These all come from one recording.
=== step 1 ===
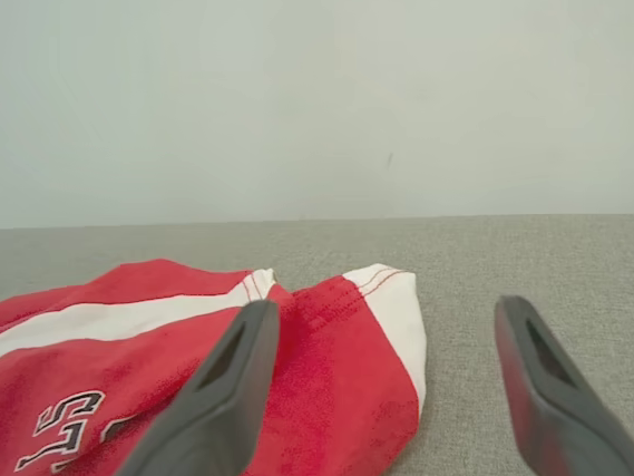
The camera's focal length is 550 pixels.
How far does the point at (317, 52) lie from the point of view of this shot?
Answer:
about 59.2 centimetres
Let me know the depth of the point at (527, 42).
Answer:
about 52.1 centimetres
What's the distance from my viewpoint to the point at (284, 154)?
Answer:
about 65.6 centimetres
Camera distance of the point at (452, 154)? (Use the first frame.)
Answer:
about 59.3 centimetres
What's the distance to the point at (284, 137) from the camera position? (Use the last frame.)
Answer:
about 64.7 centimetres
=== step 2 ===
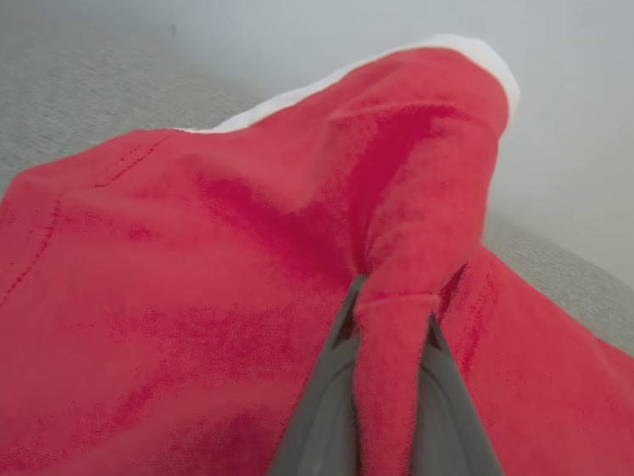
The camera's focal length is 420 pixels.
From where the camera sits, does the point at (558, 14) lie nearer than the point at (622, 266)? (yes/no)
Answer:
yes
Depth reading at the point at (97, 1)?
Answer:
about 45.5 centimetres
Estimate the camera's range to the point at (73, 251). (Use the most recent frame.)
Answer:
about 17.1 centimetres
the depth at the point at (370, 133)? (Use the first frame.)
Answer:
about 61.2 centimetres
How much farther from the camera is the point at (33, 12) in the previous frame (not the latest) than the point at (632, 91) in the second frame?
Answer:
35.3 centimetres
